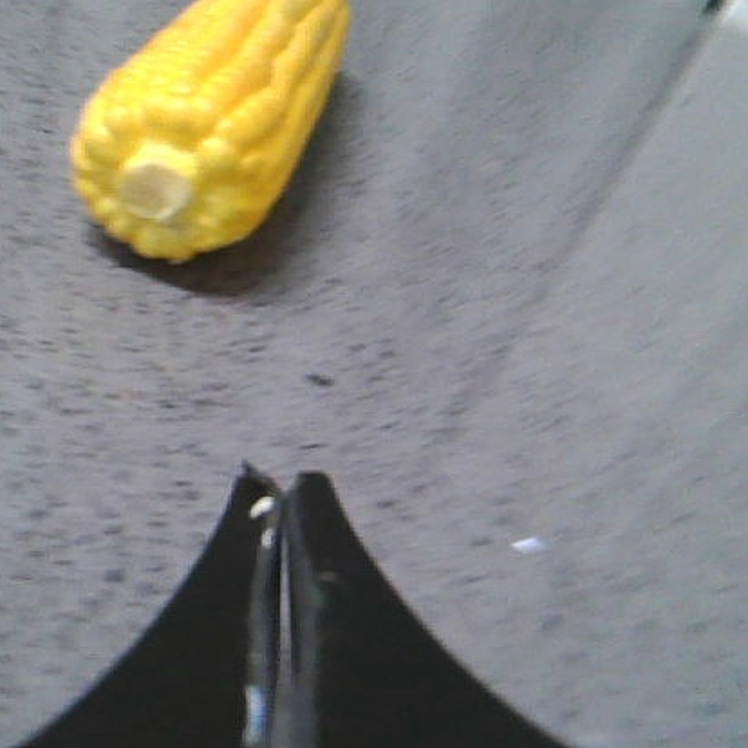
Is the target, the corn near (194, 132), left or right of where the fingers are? Confirmed: left.
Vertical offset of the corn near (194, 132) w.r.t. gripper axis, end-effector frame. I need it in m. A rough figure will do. The corn near (194, 132) is 0.04 meters up.
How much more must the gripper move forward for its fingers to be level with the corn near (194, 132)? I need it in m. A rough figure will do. That'd be 0.09 meters.
